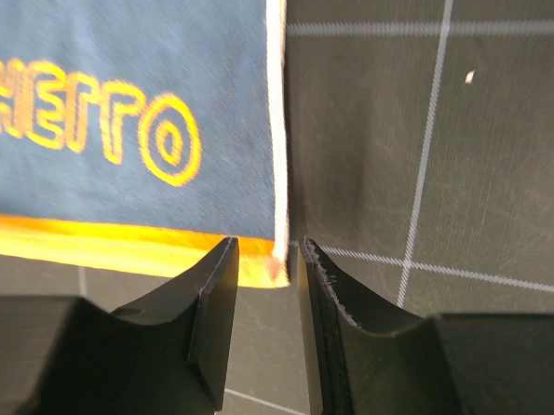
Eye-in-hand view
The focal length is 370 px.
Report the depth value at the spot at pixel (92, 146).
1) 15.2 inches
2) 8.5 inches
2)

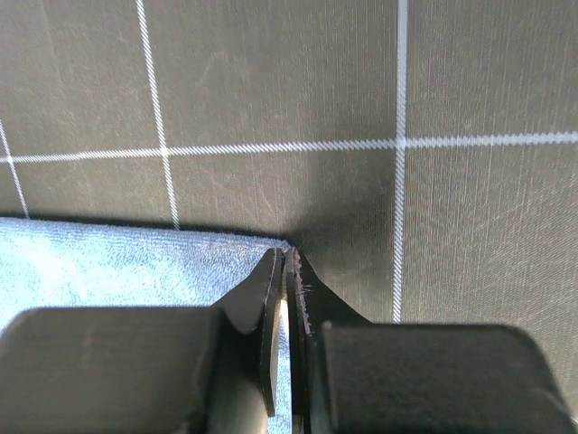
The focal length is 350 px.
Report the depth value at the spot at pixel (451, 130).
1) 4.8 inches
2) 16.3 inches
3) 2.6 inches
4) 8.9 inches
1)

